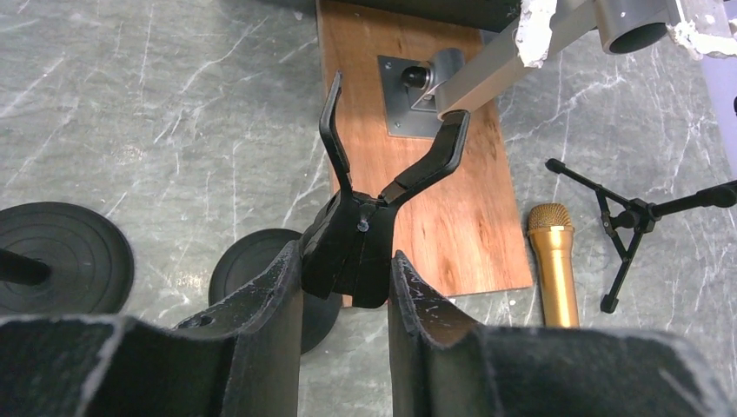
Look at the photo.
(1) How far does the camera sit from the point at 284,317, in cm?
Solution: ~9.8 cm
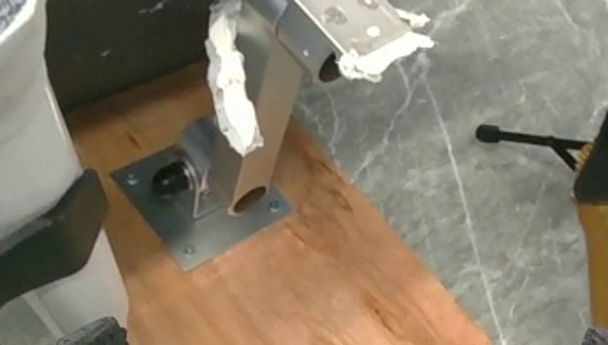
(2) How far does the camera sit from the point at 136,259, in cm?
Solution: ~54.1 cm
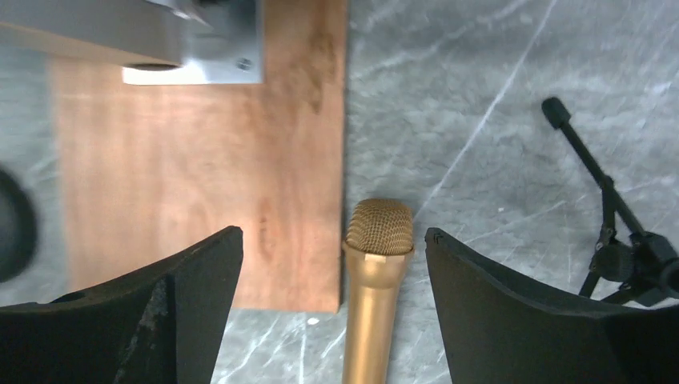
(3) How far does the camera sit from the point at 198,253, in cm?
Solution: ~11.0 cm
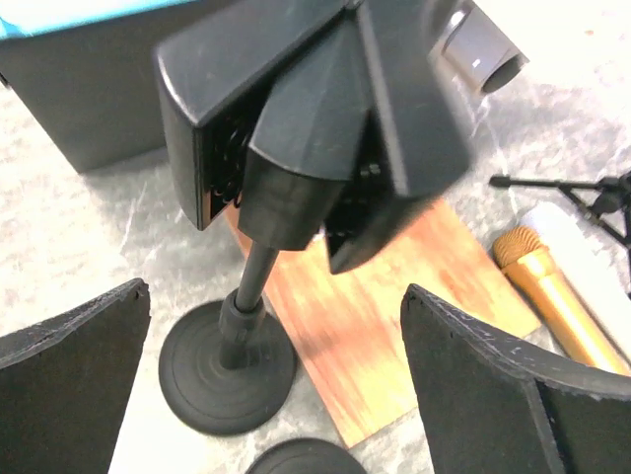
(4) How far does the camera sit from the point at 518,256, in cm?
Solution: ~41.8 cm
